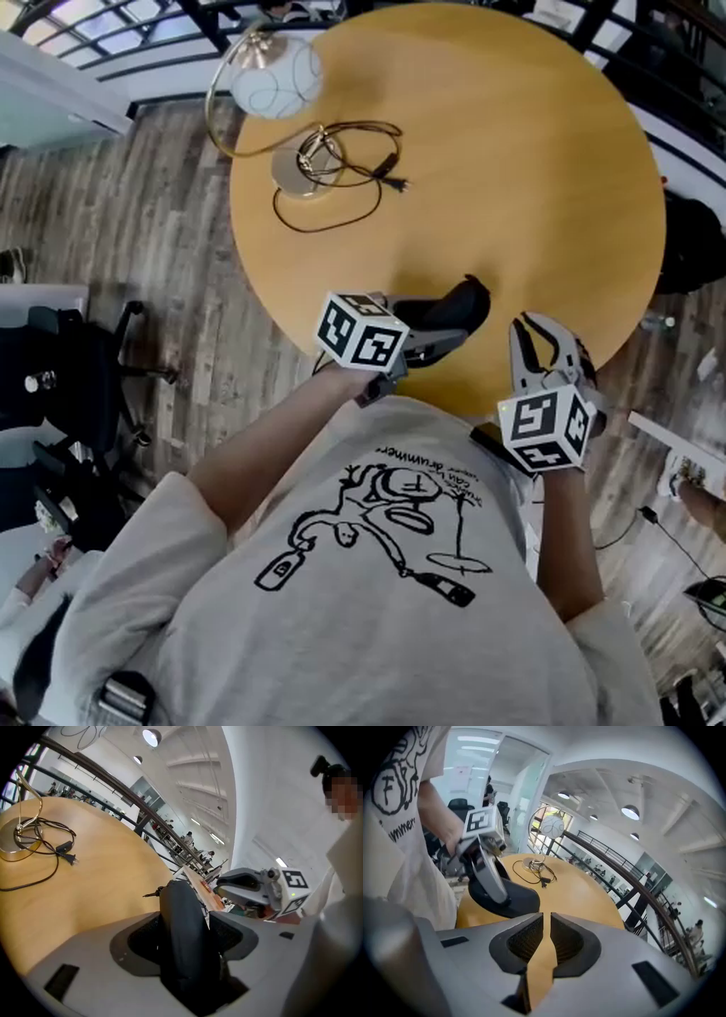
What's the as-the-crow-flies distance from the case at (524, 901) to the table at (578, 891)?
It's about 0.496 meters.
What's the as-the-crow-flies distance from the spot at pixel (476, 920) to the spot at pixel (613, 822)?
It's about 6.207 meters.
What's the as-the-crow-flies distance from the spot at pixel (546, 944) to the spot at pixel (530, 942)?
It's about 0.269 meters.
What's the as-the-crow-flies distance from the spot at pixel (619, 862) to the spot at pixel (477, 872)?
It's about 6.379 meters.
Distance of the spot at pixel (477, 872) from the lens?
Around 0.122 meters.
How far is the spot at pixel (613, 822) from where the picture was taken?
I'd estimate 3.759 meters.
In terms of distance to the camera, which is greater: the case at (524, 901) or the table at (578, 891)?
The table is the farther one.
